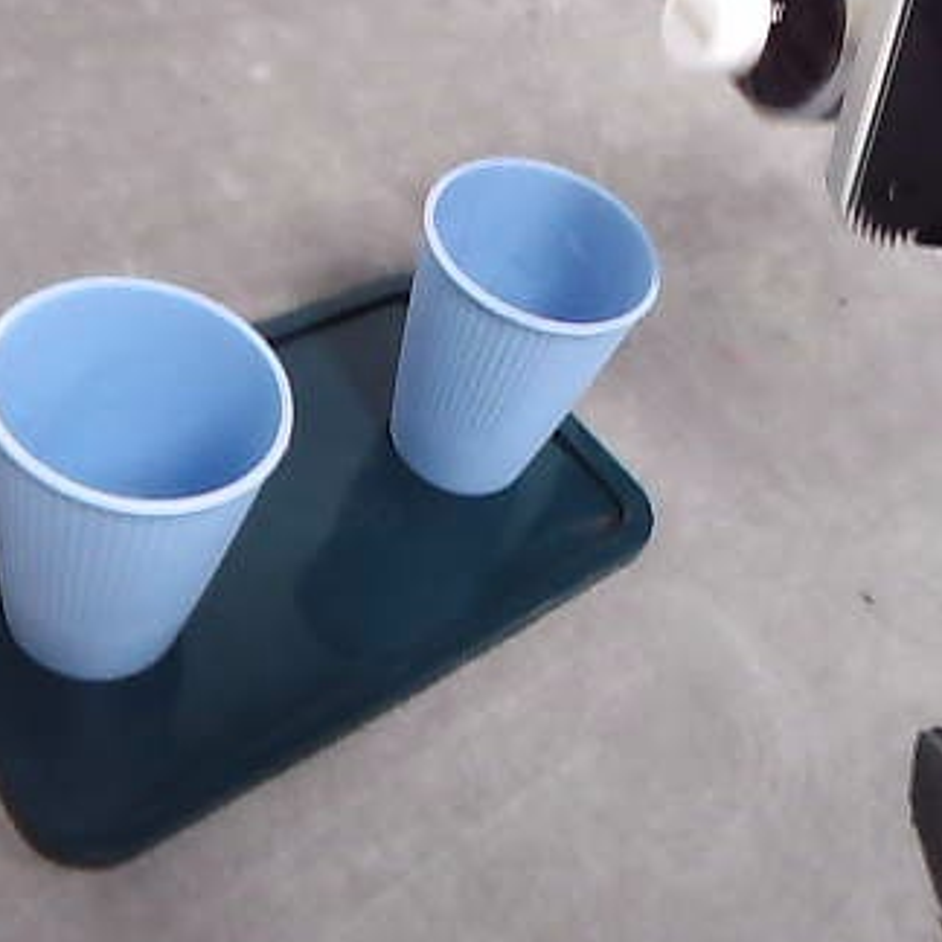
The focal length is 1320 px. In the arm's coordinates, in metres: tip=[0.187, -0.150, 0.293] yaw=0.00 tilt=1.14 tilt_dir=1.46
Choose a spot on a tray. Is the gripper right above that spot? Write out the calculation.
Tray: pixel (353, 693)
Going straight down, the gripper lands: below the image
Gap right in the image ≈ 0.034 m
Gap up in the image ≈ 0.185 m
Image right, in the arm's axes = (cos(yaw), sin(yaw)) = (cos(0.00), sin(0.00)) = (1.000, 0.000)
Image up, in the arm's axes = (-sin(yaw), cos(yaw)) = (0.000, 1.000)
Move = gap right * image right + gap up * image up = 0.034 * (1.000, 0.000) + 0.185 * (0.000, 1.000) = (0.034, 0.185) m
Goal = tip + move = (0.187, -0.150) + (0.034, 0.185) = (0.221, 0.035) m
Length of the move = sqrt(0.034^2 + 0.185^2) = 0.188 m
Lined up (within 0.02 m)? 0.188 >= 0.02, so no
